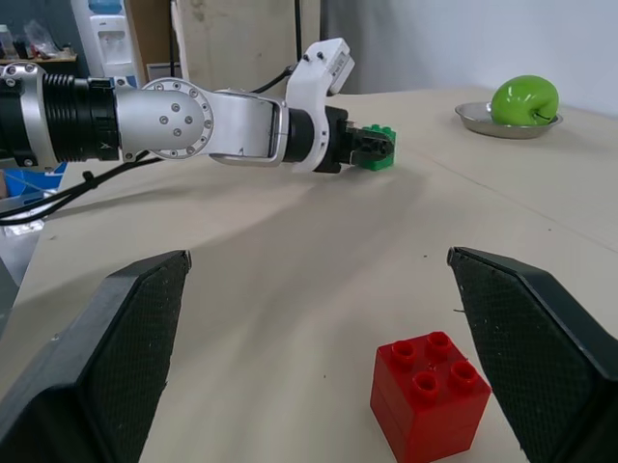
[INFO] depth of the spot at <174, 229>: 12.6 in
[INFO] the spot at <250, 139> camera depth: 12.1 in
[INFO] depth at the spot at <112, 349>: 2.4 in
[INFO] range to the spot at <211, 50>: 43.1 in
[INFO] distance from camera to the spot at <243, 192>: 15.0 in
